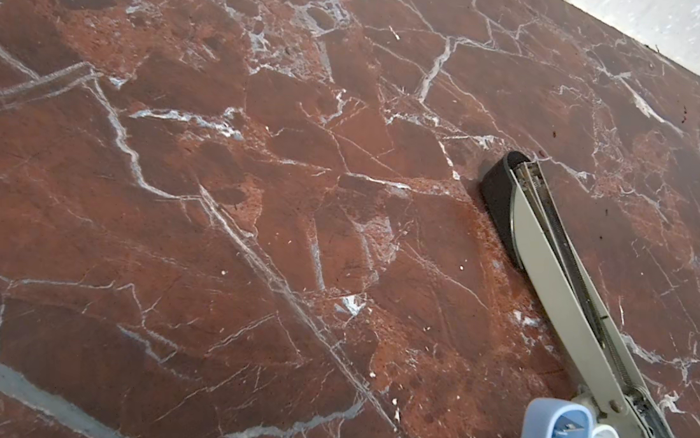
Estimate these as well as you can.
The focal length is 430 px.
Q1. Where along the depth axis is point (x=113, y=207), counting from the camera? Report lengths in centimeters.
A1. 18

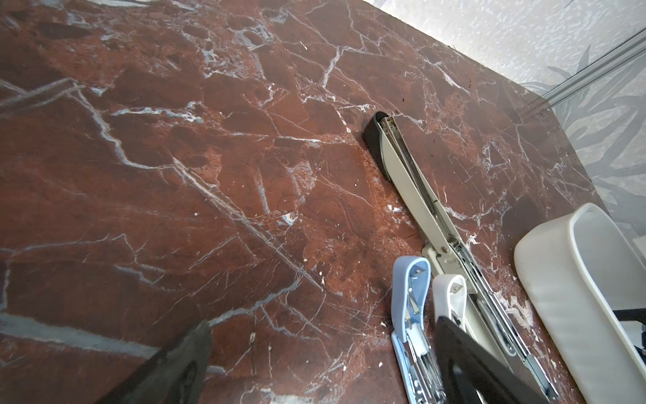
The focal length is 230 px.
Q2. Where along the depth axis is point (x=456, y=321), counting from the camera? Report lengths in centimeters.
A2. 19

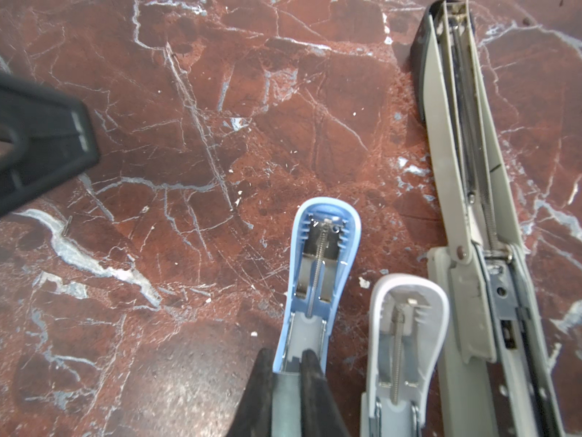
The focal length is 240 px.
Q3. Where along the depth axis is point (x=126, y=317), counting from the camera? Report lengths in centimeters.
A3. 14

